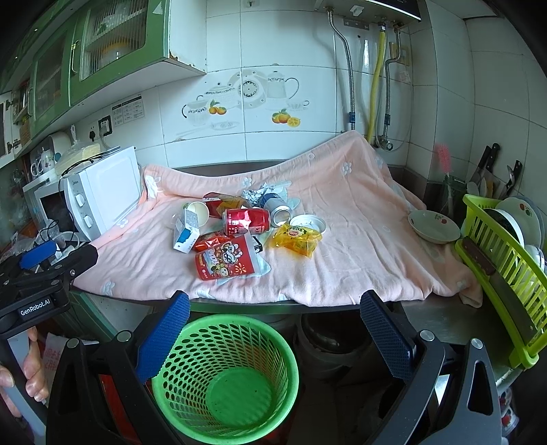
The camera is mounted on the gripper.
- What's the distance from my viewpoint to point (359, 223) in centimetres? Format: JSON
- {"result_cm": 56.8}
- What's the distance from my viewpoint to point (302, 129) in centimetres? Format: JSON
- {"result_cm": 68.0}
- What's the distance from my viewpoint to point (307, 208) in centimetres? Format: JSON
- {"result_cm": 65.2}
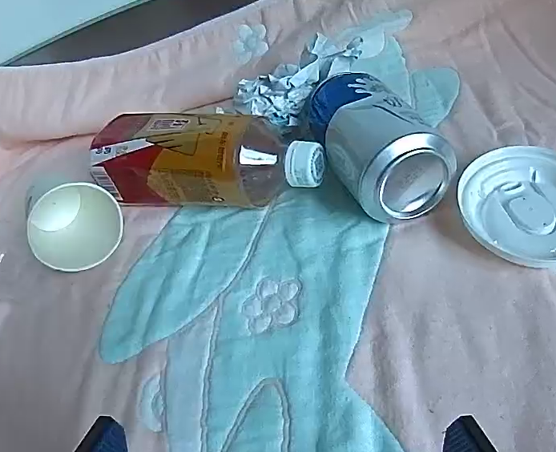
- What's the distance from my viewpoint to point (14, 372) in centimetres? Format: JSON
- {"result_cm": 30.6}
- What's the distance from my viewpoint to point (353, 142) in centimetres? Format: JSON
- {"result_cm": 28.8}
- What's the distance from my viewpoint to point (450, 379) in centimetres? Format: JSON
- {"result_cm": 22.3}
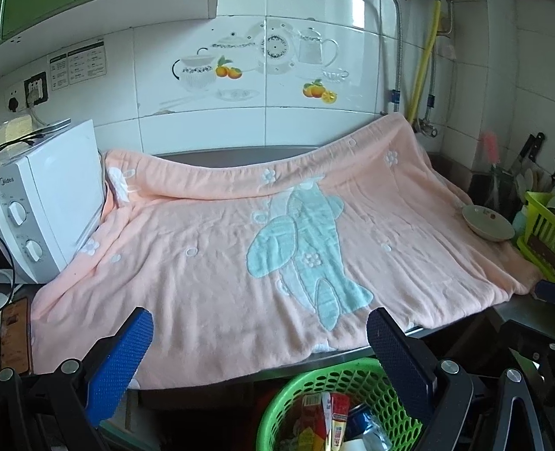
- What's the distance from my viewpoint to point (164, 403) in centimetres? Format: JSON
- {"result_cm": 60.7}
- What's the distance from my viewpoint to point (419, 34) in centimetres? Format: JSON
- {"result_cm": 58.2}
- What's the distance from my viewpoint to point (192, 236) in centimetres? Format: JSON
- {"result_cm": 52.1}
